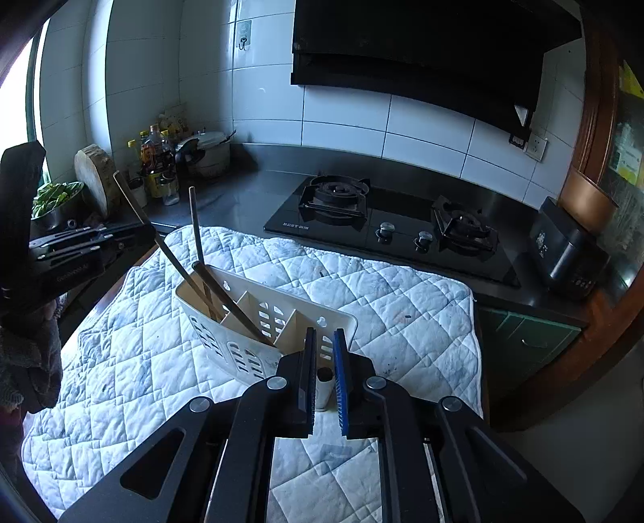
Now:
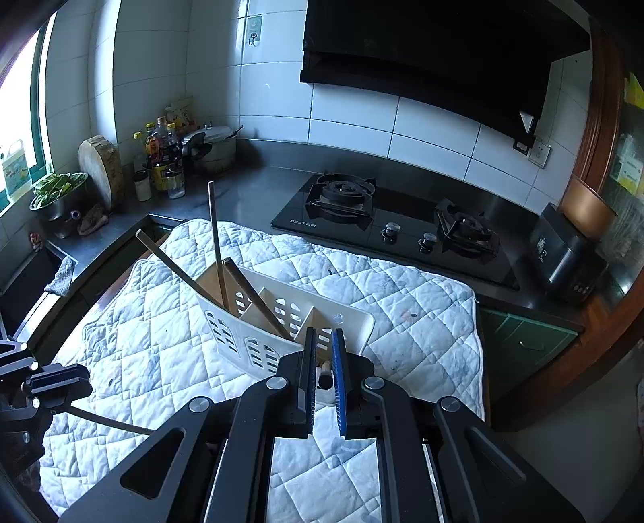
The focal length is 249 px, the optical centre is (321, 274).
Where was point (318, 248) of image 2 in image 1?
[310, 250]
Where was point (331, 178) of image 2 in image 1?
[324, 179]
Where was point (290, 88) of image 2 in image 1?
[281, 91]
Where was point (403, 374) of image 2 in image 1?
[397, 377]
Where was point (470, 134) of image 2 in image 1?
[465, 130]
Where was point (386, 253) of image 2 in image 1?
[380, 254]
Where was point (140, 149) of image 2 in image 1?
[134, 156]
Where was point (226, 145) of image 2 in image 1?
[220, 150]
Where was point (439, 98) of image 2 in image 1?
[431, 94]
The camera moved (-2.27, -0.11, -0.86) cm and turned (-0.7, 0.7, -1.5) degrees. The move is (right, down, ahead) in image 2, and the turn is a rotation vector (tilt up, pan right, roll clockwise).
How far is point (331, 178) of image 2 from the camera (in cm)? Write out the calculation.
In image 1: (324, 179)
Lens distortion: small
With the camera's turn undone = (324, 179) rotated by (0.7, -0.7, 1.5) degrees = (324, 176)
Disparity in x = 324 - 331 = -7 px, too small to triangulate
Estimated depth: about 80.2 cm
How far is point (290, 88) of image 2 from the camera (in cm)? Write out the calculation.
In image 1: (281, 91)
Lens distortion: too large to triangulate
Estimated depth: about 77.0 cm
